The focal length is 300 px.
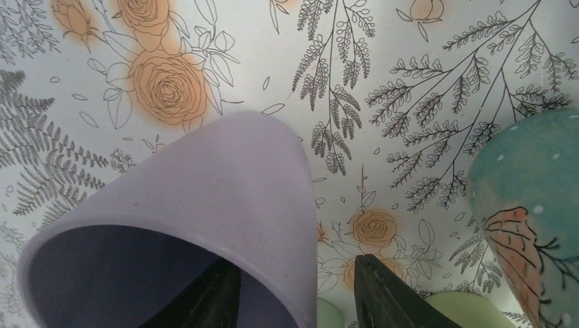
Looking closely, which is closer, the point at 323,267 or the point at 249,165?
the point at 249,165

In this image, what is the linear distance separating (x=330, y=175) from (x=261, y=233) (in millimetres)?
104

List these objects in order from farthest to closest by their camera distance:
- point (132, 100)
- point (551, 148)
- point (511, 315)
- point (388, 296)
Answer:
point (511, 315) > point (132, 100) > point (551, 148) > point (388, 296)

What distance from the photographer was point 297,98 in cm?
15.0

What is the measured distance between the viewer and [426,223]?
173 millimetres

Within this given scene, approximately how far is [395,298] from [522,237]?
70 millimetres

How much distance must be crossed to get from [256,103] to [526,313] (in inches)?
5.48

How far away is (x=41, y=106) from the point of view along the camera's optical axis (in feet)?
0.567

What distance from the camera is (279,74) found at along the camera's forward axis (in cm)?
14.5

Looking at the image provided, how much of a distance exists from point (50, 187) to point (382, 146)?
22.2cm

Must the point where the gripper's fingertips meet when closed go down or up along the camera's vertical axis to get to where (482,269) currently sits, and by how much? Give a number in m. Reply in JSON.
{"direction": "down", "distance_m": 0.032}

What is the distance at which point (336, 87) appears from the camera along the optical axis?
145mm

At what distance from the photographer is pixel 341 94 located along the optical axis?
14.6cm

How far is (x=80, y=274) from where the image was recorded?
0.084 m

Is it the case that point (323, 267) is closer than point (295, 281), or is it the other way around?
point (295, 281)

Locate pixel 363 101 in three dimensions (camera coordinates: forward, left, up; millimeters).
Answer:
(146, -36, 30)

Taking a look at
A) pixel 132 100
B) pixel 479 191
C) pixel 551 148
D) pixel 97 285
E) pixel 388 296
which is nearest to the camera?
pixel 388 296

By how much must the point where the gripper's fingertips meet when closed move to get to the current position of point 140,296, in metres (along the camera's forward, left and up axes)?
(0.009, 0.055, -0.013)

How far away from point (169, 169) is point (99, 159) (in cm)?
14.0

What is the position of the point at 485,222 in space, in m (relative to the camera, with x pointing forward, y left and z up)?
(0.131, -0.087, -0.026)

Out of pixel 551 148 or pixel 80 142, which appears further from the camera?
pixel 80 142

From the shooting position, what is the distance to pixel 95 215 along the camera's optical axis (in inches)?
2.37

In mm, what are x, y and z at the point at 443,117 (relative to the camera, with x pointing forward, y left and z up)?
(144, -75, 22)

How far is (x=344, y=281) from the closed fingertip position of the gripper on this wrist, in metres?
0.124

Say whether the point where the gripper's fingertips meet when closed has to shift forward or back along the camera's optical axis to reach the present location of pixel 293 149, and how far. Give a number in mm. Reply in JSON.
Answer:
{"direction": "forward", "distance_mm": 47}

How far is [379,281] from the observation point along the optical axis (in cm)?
7.1

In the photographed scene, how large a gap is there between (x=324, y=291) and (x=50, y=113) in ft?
0.691
